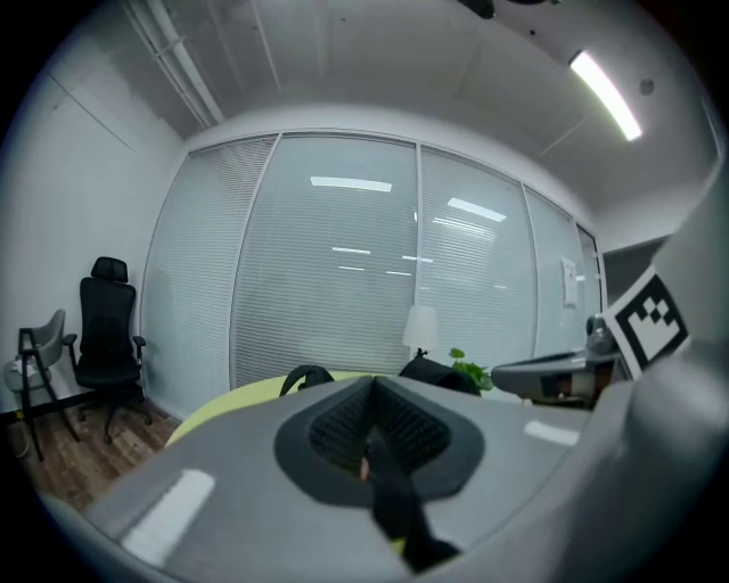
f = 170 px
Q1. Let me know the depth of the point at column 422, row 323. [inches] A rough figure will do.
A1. 27

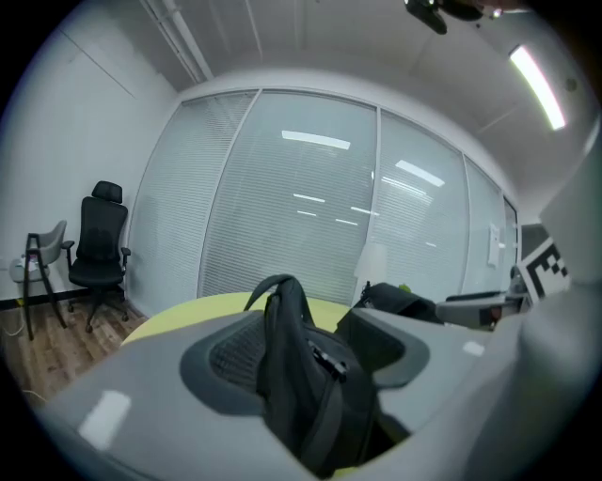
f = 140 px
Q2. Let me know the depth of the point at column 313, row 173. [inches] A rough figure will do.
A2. 36

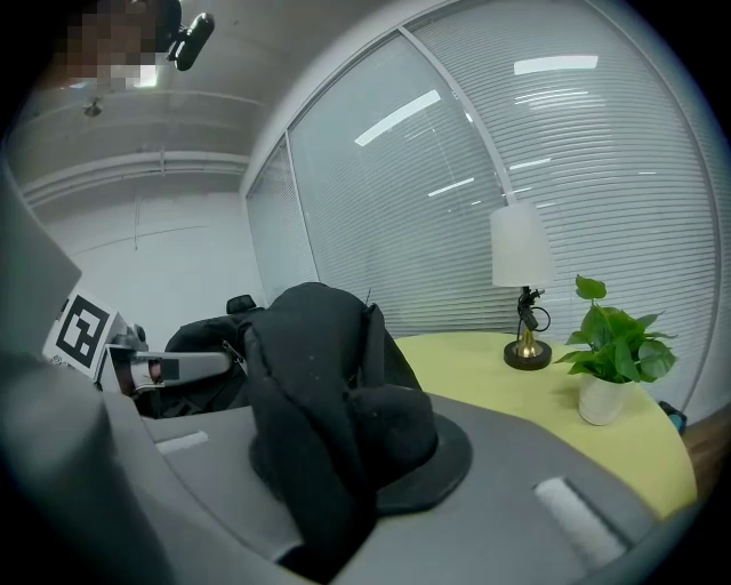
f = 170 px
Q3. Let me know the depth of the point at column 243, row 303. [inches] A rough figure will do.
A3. 69

